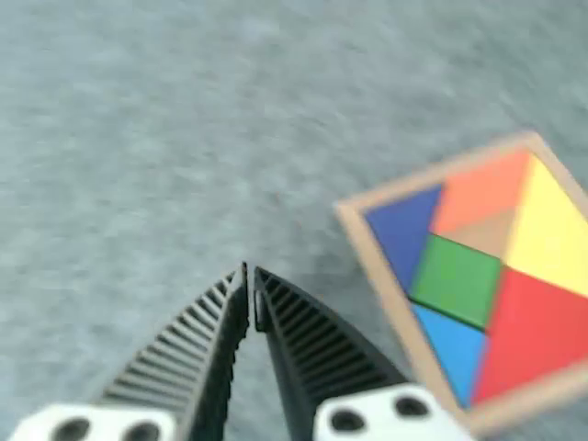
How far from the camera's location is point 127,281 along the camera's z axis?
208 mm

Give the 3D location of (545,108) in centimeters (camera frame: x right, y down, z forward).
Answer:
(14.6, -5.9, 23.4)

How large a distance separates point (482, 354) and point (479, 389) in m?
0.014

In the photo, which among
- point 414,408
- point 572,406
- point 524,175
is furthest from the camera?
point 524,175

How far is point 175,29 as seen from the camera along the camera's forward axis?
0.888ft

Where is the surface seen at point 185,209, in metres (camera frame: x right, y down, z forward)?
(-0.052, -0.003, 0.218)

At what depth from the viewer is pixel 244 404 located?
0.181 m

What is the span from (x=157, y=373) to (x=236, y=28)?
0.775 feet

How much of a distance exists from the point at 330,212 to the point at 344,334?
0.121 metres

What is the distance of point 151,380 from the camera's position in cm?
8.1

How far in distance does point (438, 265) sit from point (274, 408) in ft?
0.322

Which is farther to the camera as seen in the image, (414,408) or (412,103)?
(412,103)

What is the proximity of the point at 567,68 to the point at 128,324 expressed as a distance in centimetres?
27.7

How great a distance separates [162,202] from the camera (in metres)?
0.222

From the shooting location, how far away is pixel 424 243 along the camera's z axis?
7.90 inches

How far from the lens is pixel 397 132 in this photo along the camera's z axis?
0.232 meters

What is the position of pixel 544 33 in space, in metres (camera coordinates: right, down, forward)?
(0.155, -0.109, 0.249)

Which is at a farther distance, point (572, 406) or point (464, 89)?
point (464, 89)

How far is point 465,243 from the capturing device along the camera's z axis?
198 millimetres

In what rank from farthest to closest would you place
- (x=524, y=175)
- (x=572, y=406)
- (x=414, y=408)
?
(x=524, y=175), (x=572, y=406), (x=414, y=408)

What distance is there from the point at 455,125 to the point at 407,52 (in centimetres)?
5.4

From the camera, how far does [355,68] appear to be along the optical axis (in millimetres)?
248

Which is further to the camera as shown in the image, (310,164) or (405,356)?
(310,164)
